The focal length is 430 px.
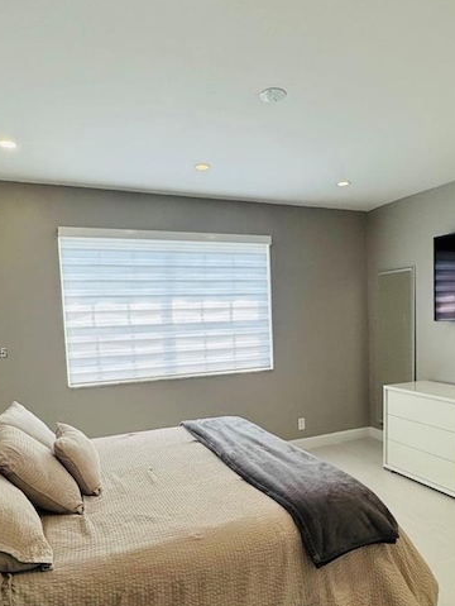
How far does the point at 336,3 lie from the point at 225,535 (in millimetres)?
1910

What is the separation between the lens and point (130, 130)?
8.89 feet

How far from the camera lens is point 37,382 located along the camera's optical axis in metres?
3.54

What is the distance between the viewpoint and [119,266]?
3.85 meters

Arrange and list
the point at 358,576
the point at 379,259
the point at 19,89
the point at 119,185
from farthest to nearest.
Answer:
the point at 379,259 → the point at 119,185 → the point at 19,89 → the point at 358,576

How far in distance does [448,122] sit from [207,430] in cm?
234

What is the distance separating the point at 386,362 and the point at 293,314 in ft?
3.78

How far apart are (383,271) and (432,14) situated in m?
3.09

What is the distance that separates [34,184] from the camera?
3636mm

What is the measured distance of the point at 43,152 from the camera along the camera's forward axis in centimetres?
303

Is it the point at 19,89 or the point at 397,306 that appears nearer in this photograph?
the point at 19,89

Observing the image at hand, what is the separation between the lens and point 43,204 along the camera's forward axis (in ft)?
12.0

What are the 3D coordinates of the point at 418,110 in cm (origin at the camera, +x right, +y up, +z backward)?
(107, 104, -249)

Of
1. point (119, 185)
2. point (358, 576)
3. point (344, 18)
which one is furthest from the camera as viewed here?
point (119, 185)

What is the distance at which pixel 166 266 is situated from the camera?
4.00 meters

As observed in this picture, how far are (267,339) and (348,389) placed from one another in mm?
1157

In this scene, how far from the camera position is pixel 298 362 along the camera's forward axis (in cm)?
445

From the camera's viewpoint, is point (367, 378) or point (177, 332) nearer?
point (177, 332)

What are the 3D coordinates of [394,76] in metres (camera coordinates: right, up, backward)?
(0.80, 1.04, -2.13)

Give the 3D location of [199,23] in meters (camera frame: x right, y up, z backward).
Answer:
(-0.10, 1.04, -1.78)

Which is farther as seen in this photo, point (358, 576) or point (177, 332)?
point (177, 332)

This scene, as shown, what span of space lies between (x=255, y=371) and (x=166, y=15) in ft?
10.3

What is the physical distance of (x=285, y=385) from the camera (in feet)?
14.3
